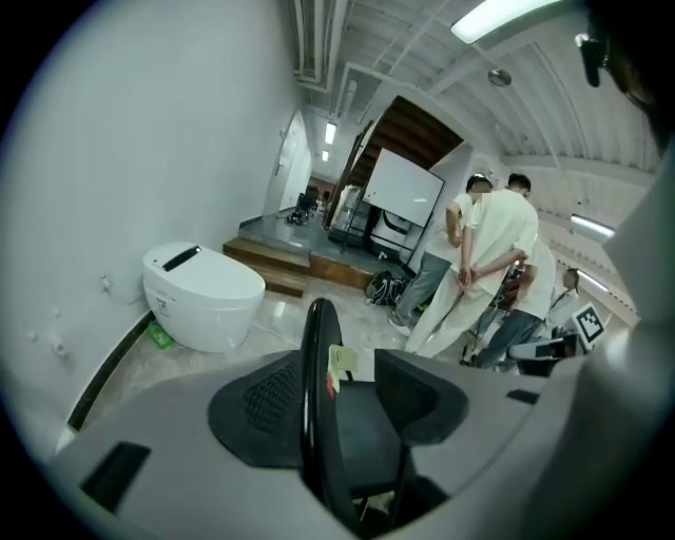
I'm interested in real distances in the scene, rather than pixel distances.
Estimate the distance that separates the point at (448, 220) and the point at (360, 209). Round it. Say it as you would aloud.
six feet

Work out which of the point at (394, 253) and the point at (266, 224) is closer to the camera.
the point at (266, 224)

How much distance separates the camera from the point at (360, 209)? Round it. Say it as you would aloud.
nine feet

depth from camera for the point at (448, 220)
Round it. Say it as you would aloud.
four feet

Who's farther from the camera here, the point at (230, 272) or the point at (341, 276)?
the point at (341, 276)

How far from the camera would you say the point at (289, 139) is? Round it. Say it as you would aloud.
eight feet

